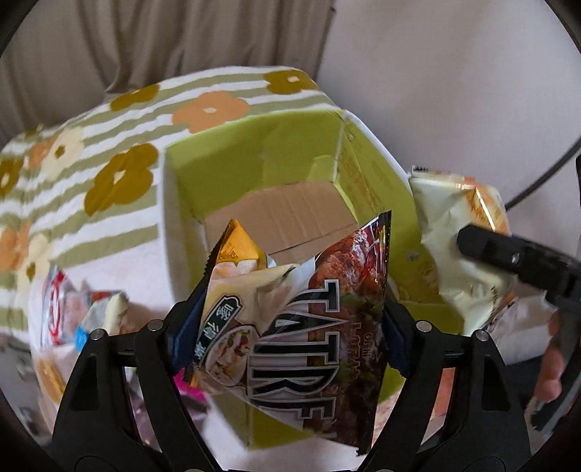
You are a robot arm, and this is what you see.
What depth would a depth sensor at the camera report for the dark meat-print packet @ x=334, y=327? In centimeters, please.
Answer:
It's roughly 8.1 cm from the lens.
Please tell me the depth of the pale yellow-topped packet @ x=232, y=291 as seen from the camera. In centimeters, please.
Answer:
Approximately 9.2 cm.
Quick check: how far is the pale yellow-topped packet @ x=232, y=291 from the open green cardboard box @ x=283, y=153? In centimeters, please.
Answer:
I'd say 25.3 cm.
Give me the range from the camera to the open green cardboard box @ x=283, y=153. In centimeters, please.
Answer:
It's roughly 30.8 cm from the lens.
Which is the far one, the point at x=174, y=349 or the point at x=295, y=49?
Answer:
It would be the point at x=295, y=49.
